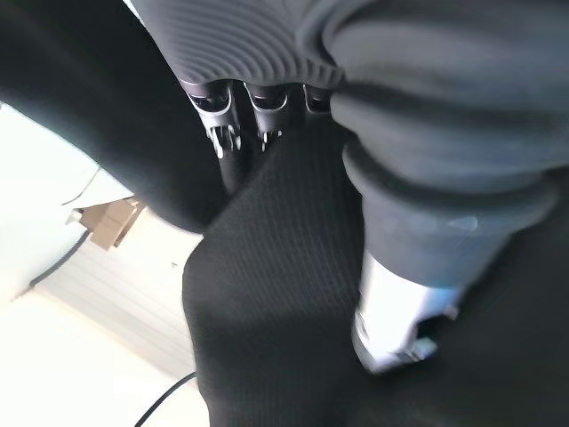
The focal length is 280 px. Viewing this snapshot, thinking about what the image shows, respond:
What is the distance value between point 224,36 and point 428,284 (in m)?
0.080

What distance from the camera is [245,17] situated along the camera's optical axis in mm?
60

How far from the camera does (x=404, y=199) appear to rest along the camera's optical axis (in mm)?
60

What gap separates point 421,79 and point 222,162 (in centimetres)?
8.1

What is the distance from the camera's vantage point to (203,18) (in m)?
0.063

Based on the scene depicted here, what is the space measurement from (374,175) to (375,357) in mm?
62

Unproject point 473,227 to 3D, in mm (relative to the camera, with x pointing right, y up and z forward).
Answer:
(39, 1, 59)

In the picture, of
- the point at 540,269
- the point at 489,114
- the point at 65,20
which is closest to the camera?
the point at 489,114

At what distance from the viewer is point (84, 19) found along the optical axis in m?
0.112

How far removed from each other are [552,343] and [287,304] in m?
0.077

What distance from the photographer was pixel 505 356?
8.0 centimetres

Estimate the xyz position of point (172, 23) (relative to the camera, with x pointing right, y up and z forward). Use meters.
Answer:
(-0.028, 0.048, 0.065)

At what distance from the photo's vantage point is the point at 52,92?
118 mm

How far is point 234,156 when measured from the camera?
0.106 meters

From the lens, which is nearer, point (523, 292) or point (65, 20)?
point (523, 292)

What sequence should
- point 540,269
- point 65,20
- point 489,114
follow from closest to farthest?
point 489,114 < point 540,269 < point 65,20

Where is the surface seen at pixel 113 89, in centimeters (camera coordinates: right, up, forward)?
(-8.0, 6.4, 12.6)

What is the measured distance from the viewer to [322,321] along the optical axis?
0.092m

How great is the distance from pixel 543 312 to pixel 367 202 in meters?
0.060

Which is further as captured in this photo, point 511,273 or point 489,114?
point 511,273

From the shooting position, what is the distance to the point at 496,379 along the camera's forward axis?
0.080 meters

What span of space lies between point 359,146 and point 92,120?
128 mm

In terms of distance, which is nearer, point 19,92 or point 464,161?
point 464,161
